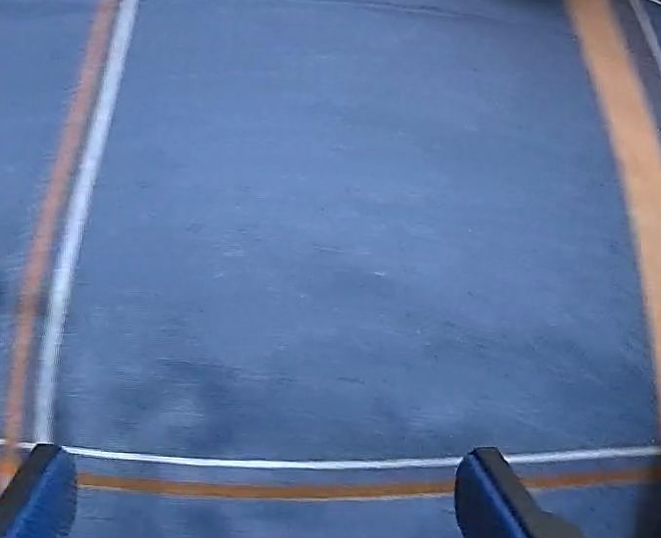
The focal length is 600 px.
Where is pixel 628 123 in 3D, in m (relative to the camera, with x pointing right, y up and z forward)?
(0.123, 0.059, 0.221)

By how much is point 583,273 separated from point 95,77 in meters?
0.184

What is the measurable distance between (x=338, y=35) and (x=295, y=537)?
0.575 feet

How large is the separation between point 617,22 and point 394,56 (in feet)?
0.411

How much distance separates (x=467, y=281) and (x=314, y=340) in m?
0.051

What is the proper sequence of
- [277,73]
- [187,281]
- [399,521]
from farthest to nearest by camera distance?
[277,73]
[187,281]
[399,521]

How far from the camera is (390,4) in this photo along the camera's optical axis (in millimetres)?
230

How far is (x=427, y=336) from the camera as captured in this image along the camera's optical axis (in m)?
0.173

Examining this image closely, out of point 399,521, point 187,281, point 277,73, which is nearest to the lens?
point 399,521

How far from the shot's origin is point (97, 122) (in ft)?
0.627

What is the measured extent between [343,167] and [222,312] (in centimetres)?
6.2

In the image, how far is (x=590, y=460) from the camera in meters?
0.164

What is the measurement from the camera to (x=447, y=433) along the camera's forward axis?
162 mm

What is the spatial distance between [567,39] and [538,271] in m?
0.119

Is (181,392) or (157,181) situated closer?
(181,392)

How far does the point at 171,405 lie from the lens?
15.6 cm

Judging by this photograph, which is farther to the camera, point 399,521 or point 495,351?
point 495,351

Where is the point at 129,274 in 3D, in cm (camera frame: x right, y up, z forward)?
(-5.9, -0.2, 17.0)

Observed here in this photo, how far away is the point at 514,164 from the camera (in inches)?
8.00

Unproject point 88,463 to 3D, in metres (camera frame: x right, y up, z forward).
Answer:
(-0.064, -0.052, 0.146)

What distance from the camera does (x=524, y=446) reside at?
0.163 meters

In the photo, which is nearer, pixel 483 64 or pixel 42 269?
pixel 42 269

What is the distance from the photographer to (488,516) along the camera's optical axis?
0.092 m
